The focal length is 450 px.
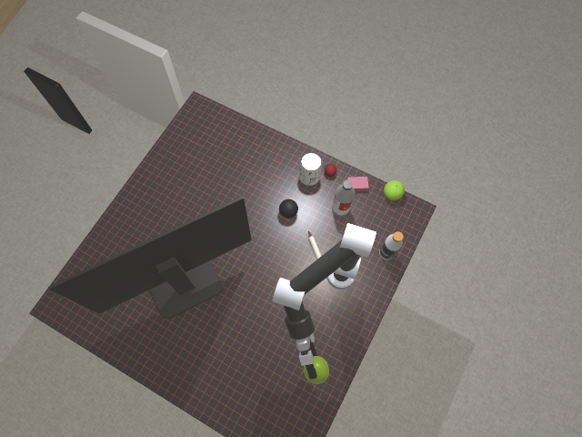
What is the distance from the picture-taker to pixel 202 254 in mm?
1330

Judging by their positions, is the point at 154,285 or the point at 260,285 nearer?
the point at 154,285

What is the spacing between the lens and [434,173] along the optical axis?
2.72 meters

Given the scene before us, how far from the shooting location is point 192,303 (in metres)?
1.46

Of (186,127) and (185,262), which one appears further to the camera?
(186,127)

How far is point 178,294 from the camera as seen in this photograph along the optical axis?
146.8 centimetres

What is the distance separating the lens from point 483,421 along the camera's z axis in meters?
2.21

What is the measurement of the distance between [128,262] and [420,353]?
67.18 inches

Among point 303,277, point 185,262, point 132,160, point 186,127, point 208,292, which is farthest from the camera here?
point 132,160

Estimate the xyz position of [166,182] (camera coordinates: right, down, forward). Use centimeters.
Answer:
(-45.1, -13.0, 163.3)

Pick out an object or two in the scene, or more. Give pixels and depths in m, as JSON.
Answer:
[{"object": "ball", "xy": [288, 208], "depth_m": 1.533}, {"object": "bottle", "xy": [391, 246], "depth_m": 1.426}, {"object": "block", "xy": [359, 183], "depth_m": 1.617}, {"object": "can", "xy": [310, 168], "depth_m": 1.539}]

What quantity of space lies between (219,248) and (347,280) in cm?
43.1

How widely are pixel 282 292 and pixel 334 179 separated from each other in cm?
60.2

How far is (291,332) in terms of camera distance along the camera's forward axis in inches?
47.94

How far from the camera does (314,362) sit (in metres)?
1.26

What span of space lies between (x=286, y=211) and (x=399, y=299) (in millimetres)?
1164

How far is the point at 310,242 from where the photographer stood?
154.6 cm

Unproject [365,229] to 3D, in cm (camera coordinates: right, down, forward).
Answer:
(18.5, 2.9, 114.4)
